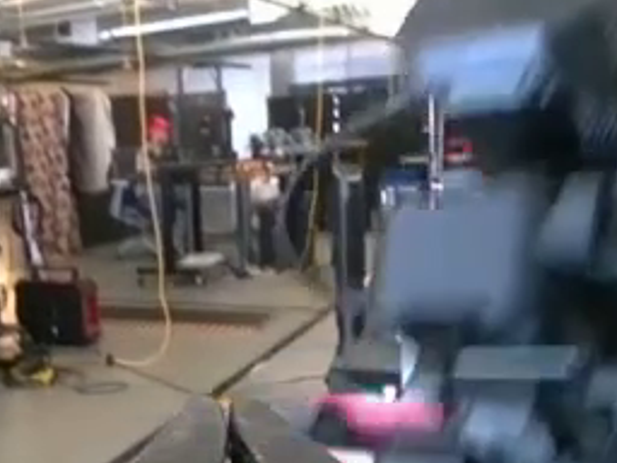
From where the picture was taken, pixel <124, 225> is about 5.74 m away.
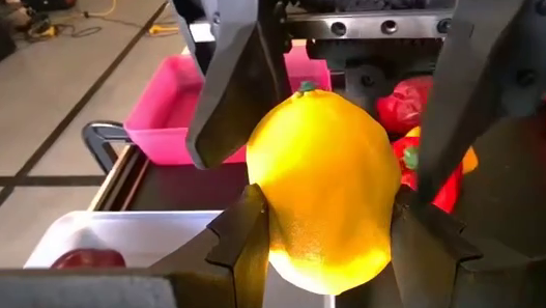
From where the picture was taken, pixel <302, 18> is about 0.14 m away.
